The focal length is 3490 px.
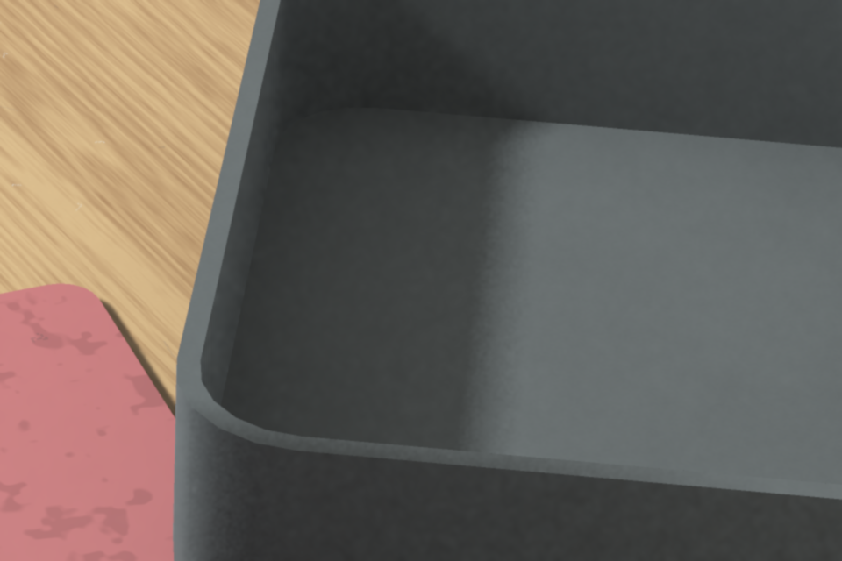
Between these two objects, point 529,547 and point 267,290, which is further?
point 267,290

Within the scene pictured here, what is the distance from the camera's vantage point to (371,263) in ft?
2.476

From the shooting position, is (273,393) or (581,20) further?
(581,20)

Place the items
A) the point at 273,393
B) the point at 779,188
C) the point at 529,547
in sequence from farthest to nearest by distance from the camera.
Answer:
the point at 779,188 → the point at 273,393 → the point at 529,547

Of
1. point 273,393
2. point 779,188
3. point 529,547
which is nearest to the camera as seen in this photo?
point 529,547

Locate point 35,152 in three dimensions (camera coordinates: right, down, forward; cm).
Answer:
(-8.8, -2.9, 79.5)

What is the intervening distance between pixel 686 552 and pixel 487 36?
0.638 ft

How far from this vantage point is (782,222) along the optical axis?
77.8 cm

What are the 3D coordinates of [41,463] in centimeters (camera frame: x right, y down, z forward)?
(-7.5, 3.6, 69.3)

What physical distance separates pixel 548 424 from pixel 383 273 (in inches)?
2.48

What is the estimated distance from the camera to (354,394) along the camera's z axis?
0.714 metres

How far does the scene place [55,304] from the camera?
0.740 metres

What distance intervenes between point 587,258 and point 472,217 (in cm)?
2.9

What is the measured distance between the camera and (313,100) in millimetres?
803

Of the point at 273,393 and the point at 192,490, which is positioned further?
the point at 273,393

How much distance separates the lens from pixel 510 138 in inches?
31.57

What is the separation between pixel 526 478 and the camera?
63.1 cm

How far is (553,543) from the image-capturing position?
2.095 ft

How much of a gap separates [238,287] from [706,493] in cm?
13.6

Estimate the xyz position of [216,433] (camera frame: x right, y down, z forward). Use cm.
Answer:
(-3.7, 2.8, 63.7)

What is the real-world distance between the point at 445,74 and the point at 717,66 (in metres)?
0.062

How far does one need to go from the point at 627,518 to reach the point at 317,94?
20.0cm

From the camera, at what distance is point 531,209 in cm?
77.7
